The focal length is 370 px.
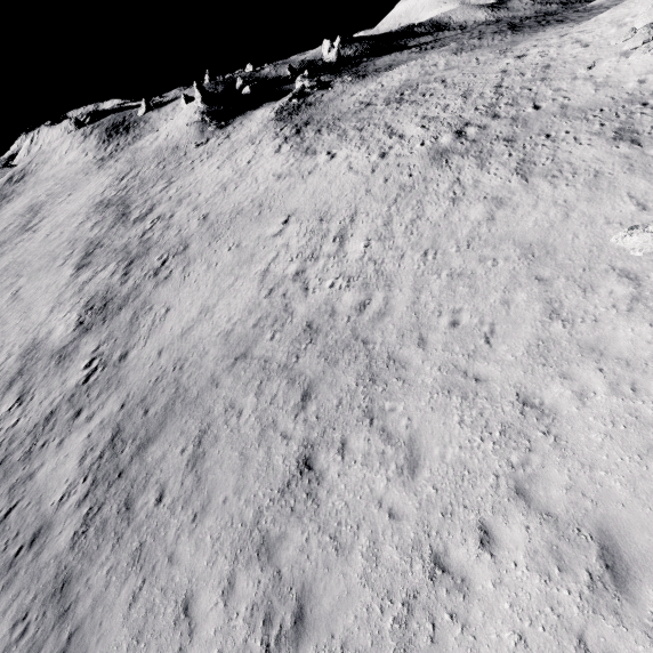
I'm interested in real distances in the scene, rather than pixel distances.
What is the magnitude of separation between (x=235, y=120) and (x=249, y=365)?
43488 millimetres

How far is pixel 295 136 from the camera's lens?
33.8 meters

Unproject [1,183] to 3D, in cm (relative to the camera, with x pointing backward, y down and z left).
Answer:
(-7411, -2808, 6357)

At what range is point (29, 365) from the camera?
19.8m

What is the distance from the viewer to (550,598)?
236 inches

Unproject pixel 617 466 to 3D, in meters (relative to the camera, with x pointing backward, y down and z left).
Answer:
(-6.90, 2.72, -5.66)

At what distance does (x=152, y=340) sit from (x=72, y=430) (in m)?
4.85

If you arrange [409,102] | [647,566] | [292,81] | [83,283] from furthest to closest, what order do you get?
1. [292,81]
2. [409,102]
3. [83,283]
4. [647,566]

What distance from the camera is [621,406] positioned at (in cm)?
762

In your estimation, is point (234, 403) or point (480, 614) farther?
point (234, 403)

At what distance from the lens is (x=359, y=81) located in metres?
42.3

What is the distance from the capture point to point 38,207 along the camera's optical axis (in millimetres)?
52358

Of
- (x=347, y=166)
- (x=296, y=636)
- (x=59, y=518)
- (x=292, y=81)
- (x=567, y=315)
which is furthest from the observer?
(x=292, y=81)

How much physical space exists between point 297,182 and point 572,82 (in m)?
16.5

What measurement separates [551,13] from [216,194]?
293 feet

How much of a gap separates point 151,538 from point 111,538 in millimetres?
1398

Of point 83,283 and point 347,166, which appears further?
point 83,283

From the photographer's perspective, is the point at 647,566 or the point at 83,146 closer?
the point at 647,566

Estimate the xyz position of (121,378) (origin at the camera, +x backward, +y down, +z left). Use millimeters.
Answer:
(-16275, 2281, 8937)

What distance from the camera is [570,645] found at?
5.51m

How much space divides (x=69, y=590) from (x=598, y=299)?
53.0 ft

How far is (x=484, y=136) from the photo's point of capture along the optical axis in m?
19.1

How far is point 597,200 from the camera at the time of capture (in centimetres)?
1250
